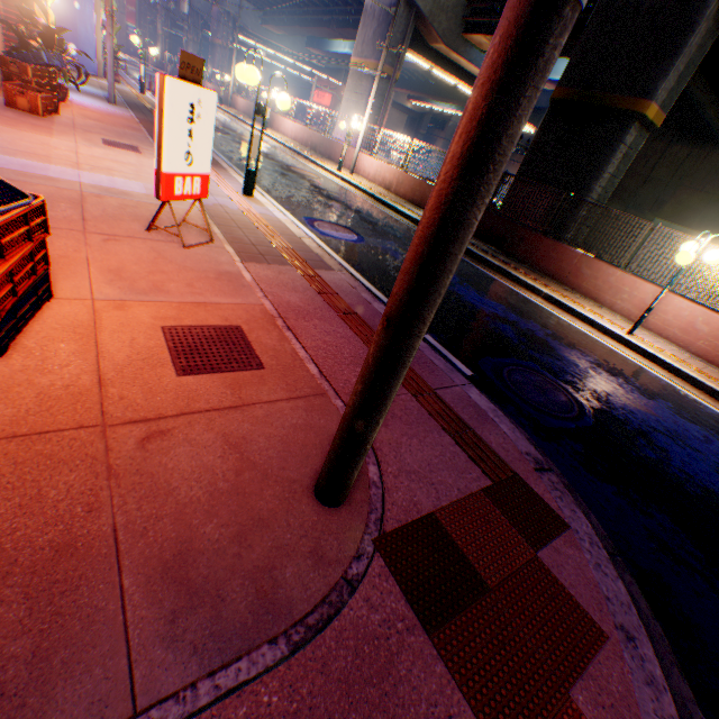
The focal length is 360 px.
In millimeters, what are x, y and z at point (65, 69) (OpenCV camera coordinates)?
(-6767, -6690, 8281)

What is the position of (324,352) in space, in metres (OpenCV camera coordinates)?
(-0.34, -0.07, 3.48)

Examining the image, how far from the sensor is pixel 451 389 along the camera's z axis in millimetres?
3668

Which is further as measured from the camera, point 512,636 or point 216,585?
point 512,636

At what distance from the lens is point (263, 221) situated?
642cm

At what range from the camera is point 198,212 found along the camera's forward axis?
18.7 ft

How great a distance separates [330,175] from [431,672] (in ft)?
59.3

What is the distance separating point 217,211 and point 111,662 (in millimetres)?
6140

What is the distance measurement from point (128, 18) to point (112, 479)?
9987 centimetres

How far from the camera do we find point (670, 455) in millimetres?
4477

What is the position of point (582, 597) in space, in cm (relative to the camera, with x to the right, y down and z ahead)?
(133, 142, 214)

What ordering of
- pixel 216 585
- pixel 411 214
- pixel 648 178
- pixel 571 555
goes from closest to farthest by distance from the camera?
1. pixel 216 585
2. pixel 571 555
3. pixel 411 214
4. pixel 648 178

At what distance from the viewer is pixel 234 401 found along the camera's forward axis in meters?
2.56

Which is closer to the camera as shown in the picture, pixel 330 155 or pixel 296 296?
pixel 296 296

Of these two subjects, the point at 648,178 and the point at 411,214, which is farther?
the point at 648,178

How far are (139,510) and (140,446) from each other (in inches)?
16.1

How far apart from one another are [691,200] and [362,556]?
22.8 metres

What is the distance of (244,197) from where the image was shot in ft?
24.5

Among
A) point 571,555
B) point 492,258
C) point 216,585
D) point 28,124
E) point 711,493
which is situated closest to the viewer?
point 216,585

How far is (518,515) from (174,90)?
16.2 feet

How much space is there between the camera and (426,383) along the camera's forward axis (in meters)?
3.58

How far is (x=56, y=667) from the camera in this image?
4.08ft

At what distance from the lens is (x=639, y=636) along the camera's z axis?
2053mm
